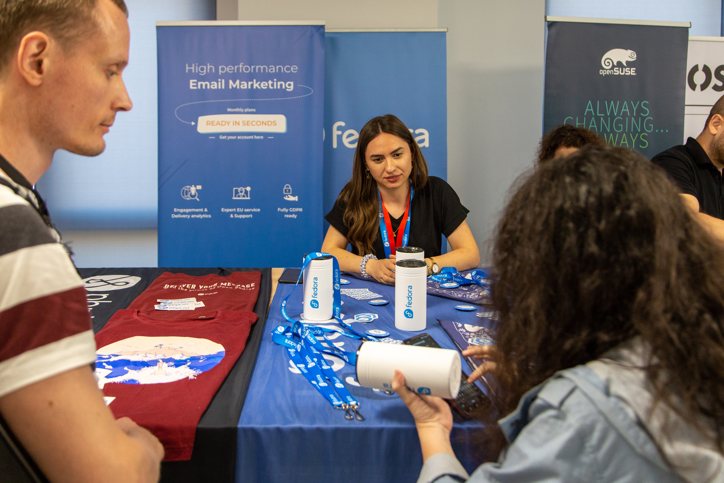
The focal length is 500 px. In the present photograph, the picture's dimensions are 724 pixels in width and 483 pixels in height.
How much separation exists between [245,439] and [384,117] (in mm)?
1968

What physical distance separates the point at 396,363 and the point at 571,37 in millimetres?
3260

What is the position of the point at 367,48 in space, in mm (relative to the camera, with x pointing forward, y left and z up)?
(3424, -40, 1331)

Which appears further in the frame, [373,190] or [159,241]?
[159,241]

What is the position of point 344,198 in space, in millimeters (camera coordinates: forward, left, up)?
(2601, 90, 223)

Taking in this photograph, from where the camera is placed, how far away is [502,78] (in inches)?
155

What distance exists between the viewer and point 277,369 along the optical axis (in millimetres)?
1177

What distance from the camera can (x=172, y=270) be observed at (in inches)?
86.0

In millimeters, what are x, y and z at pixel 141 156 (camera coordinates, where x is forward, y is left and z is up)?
(4103, 1815, 702)

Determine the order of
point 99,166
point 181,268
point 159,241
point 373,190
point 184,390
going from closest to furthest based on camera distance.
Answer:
point 184,390 → point 181,268 → point 373,190 → point 159,241 → point 99,166

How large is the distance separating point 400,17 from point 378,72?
0.49m

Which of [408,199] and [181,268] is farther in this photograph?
[408,199]

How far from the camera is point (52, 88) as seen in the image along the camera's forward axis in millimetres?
779

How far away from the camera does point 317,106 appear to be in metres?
3.32

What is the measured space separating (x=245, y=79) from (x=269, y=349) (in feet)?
8.22

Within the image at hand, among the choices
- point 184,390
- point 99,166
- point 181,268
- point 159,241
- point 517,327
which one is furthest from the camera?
point 99,166

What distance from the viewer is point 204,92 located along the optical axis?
11.0ft

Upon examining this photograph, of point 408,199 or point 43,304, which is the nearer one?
point 43,304

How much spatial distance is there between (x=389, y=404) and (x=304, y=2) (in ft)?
10.7

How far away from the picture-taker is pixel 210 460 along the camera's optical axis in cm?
93

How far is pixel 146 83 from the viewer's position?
4020 mm

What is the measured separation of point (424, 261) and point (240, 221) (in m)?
2.21

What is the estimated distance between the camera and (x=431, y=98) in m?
3.44
